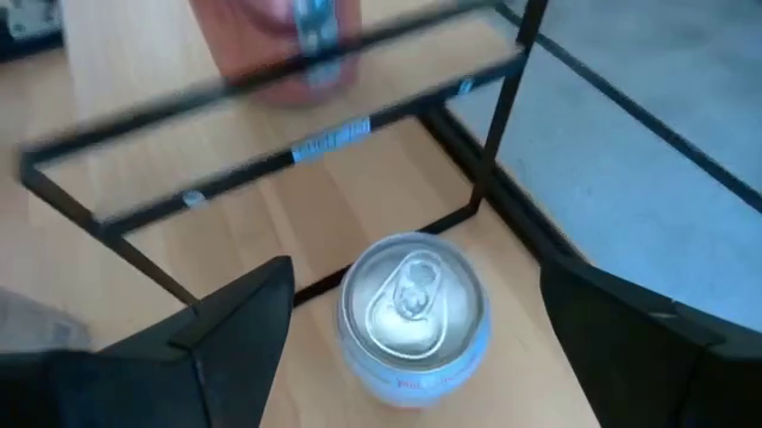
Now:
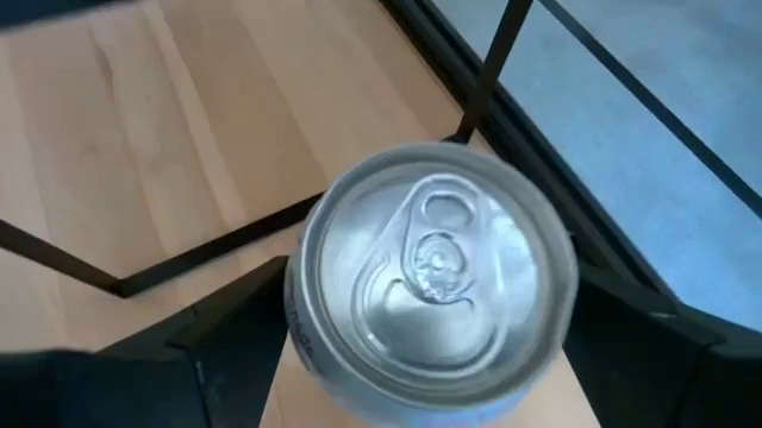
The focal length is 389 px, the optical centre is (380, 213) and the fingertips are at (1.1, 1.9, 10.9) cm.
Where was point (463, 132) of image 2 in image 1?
[473, 203]
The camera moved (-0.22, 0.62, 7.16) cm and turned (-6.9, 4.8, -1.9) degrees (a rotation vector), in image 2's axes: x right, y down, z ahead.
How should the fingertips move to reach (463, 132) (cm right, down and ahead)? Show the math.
Same point in image 1: (473, 203)
Lens distortion: small
Without the rotation = (473, 203) rotated by (6.9, -4.8, 1.9) degrees = (441, 159)
Shift in y = 159 − 132 = 27 px
Pixels from centre = 159 − 213 = -54 px
Depth = (focal length × move down − pixels from centre × move ahead) ÷ shift = (389 × 0.62 − (-54) × 7.16) ÷ 27 = (241.18 − (-386.64)) ÷ 27 = 627.82 ÷ 27 = 23.3 cm
Right of the camera = (x − centre x) × depth ÷ focal length = (463 − 380) × 23.3 ÷ 389 = 5.0 cm
Down from the camera = (y − centre y) × depth ÷ focal length = (132 − 213) × 23.3 ÷ 389 = -4.9 cm
Offset = (right, down, depth) − fingertips = (5.0, -4.9, 23.3) − (1.1, 1.9, 10.9) = (3.9, -6.8, 12.4) cm
Between the fingers? no
